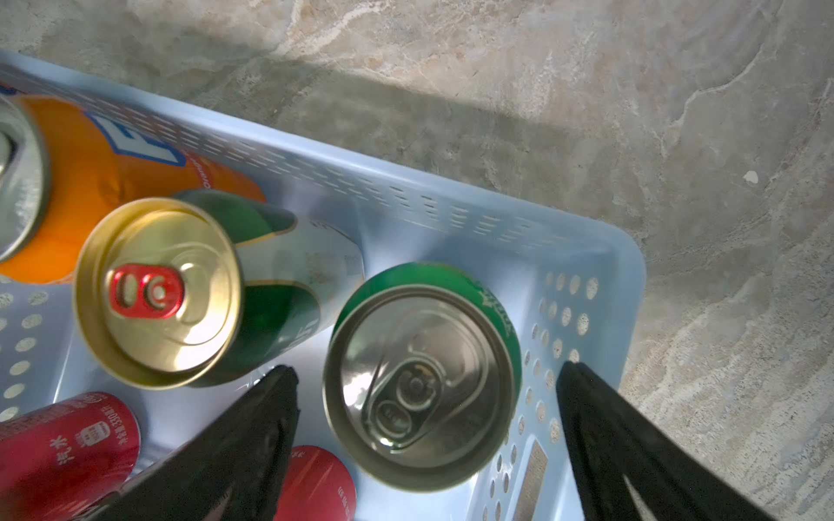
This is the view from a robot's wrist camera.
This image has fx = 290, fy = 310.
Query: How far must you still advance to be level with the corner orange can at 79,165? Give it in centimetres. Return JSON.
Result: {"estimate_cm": 4.0}
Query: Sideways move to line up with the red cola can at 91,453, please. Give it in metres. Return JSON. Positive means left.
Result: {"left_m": 0.199}
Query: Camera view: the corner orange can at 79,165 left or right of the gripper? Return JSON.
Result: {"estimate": "left"}
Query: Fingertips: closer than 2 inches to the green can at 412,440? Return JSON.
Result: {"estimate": true}
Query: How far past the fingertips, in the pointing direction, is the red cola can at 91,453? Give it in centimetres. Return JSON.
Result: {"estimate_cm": 4.4}
